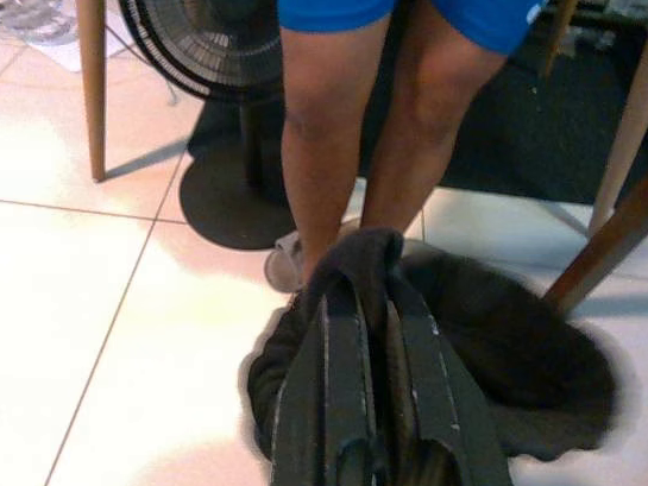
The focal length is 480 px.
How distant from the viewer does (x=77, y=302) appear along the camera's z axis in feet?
2.757

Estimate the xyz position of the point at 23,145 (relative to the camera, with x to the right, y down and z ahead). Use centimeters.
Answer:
(-66.7, -21.6, 105.4)

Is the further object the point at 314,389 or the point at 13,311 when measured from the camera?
the point at 13,311

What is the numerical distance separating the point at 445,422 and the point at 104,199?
102.2 centimetres

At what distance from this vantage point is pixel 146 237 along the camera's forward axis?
36.41 inches

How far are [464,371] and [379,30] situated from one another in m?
0.487

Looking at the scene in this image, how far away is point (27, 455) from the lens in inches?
27.72

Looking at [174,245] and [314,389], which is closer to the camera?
[314,389]

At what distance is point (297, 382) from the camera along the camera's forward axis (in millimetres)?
75

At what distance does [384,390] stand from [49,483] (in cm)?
79.1

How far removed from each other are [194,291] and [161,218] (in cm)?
18.7

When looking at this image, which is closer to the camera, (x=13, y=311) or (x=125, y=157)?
(x=13, y=311)

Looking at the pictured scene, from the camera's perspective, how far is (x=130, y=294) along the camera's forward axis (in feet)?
2.801

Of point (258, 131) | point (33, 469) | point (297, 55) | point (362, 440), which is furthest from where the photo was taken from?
point (258, 131)

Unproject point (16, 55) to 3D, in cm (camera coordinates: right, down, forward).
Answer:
(-81.4, -49.7, 124.9)

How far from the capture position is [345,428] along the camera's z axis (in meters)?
0.067

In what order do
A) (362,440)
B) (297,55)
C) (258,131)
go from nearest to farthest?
1. (362,440)
2. (297,55)
3. (258,131)

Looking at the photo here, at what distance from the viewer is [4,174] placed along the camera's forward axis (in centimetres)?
100.3

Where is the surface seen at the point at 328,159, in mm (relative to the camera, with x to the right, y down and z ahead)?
(6, -105, 603)

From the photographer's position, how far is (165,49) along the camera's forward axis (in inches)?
26.96

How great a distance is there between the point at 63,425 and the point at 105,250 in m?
0.316

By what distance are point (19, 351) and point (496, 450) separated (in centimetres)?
90.1

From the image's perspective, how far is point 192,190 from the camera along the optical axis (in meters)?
0.987
